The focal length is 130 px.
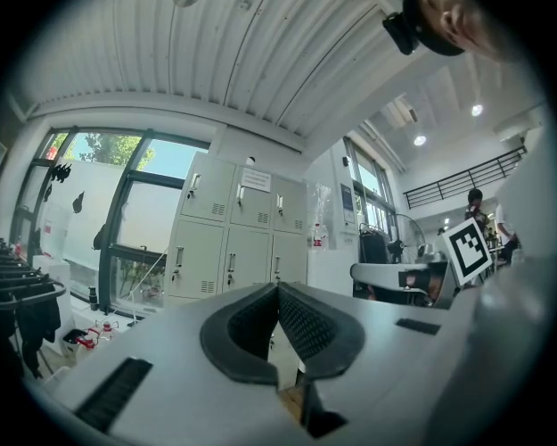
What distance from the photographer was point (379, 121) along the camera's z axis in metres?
3.030

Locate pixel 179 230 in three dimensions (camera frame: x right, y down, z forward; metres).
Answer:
(-0.541, 0.043, 0.640)

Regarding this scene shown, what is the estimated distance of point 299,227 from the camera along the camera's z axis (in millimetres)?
1018

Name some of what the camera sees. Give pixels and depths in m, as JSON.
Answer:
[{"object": "lockers", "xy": [233, 235], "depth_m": 0.778}]

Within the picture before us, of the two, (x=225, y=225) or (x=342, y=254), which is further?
(x=342, y=254)

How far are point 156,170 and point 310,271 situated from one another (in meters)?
1.950

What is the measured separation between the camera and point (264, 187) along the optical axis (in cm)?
94.0

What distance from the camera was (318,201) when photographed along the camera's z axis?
1.307 meters

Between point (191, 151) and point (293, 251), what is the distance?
1757 millimetres

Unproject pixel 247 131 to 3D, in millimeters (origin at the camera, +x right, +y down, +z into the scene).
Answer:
(-399, -1174, 1505)

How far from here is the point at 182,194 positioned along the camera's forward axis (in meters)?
0.678

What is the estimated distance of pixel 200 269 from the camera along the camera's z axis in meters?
0.653

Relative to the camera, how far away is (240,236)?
79.6cm

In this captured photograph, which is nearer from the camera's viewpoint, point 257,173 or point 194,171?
point 194,171

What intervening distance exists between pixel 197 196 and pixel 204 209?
0.089 meters

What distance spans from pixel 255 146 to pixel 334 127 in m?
0.983

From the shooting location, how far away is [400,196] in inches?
175.12

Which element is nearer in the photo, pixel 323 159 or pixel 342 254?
pixel 342 254
